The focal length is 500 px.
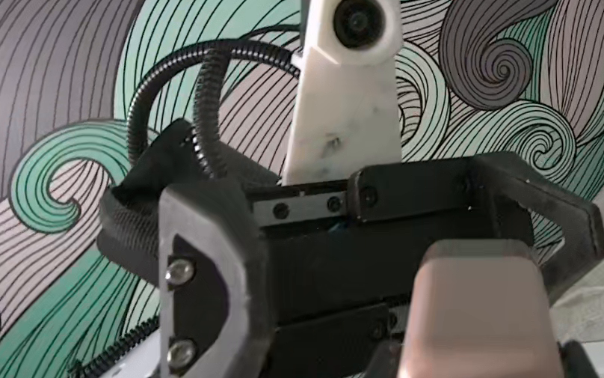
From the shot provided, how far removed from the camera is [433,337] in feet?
0.29

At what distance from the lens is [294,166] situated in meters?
0.23

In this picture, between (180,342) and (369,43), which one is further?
(369,43)

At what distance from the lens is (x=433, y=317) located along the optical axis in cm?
9.4

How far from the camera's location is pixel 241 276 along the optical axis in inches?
5.73

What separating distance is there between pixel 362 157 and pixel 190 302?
0.273 feet

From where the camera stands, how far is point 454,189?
0.711ft

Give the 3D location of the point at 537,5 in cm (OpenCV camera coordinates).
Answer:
(35.7, -26.0, 69.3)

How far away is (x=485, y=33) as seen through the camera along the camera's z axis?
0.71m

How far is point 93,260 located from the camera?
79.9 centimetres

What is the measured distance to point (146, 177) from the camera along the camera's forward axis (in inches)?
11.06

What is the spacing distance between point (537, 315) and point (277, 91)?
26.19 inches

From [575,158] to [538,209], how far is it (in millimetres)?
700

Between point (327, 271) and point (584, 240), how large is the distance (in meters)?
0.10

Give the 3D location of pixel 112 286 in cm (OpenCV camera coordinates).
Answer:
(-22.5, 10.7, 80.8)

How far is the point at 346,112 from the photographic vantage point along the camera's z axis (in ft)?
0.74

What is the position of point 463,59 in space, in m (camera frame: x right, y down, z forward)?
(0.237, -0.178, 0.718)
